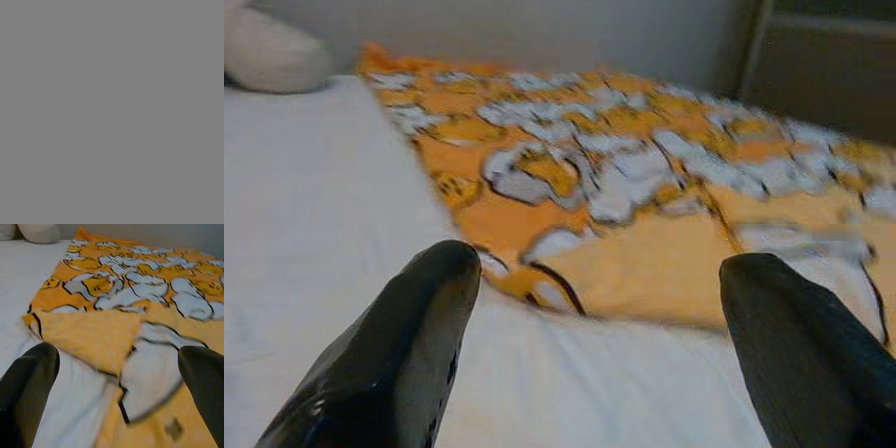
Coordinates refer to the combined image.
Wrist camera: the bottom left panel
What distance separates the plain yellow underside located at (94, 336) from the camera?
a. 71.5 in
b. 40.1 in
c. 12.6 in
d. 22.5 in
c
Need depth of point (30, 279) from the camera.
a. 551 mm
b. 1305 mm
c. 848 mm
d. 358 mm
a
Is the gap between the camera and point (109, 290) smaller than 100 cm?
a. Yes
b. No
a
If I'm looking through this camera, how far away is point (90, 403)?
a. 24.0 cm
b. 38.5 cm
a
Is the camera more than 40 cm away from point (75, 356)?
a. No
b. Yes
a
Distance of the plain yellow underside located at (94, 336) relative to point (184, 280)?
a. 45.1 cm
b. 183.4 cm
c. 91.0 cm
a
